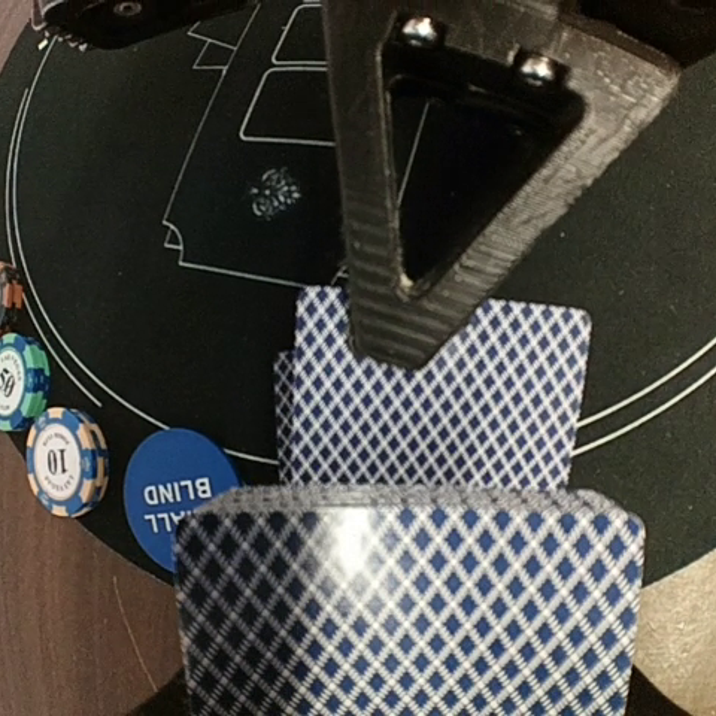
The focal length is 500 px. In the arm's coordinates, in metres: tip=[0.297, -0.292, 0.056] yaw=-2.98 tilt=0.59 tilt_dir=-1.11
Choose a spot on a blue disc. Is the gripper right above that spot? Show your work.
Blue disc: at (176, 470)
Spot straight below the gripper: (438, 577)
Gap right in the picture ≈ -0.084 m
Gap up in the picture ≈ 0.028 m
Picture right, in the arm's axes = (cos(yaw), sin(yaw)) = (cos(-2.98), sin(-2.98)) = (-0.987, -0.161)
Picture up, in the arm's axes = (-sin(yaw), cos(yaw)) = (0.161, -0.987)
Move = gap right × picture right + gap up × picture up = -0.084 × (-0.987, -0.161) + 0.028 × (0.161, -0.987) = (0.087, -0.014) m
New position = tip + move = (0.297, -0.292) + (0.087, -0.014) = (0.384, -0.306) m
Length of the move = √(0.087² + (-0.014)²) = 0.088 m
Lined up (within 0.02 m)? 0.088 ≥ 0.02, so no
